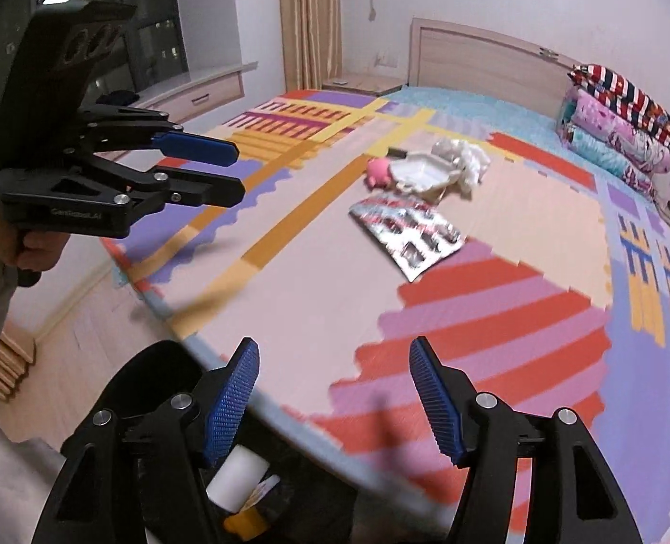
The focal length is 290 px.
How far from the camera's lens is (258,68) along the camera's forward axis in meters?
1.419

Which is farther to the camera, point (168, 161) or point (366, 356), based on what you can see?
point (168, 161)

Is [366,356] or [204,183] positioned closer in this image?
[204,183]

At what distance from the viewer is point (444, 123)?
0.388 m

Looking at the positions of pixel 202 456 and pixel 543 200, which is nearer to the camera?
pixel 202 456

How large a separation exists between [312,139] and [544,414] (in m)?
0.390

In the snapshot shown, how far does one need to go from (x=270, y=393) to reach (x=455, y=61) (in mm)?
2053

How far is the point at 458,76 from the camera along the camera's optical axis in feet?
4.813

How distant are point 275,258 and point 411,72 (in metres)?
2.051

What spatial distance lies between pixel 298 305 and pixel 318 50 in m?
1.997

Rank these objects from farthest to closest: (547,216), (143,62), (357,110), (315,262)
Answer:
(143,62) → (357,110) → (547,216) → (315,262)

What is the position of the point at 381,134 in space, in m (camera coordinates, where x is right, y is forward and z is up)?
(0.063, 0.363, 0.187)

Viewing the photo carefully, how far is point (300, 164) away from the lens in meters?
0.323

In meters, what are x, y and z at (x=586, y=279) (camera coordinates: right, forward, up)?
(0.227, 0.191, -0.006)

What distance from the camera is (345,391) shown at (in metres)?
0.159

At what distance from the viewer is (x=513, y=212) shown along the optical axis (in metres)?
0.250

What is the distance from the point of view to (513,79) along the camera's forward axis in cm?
124.7

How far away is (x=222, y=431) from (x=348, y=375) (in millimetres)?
102

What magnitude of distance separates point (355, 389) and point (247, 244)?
0.494 ft

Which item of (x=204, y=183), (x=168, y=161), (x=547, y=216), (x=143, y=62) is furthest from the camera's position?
(x=143, y=62)

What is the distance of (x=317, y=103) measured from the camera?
467mm

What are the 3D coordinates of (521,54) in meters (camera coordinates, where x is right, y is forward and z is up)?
(1.092, 1.097, 1.288)

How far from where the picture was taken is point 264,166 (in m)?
0.328
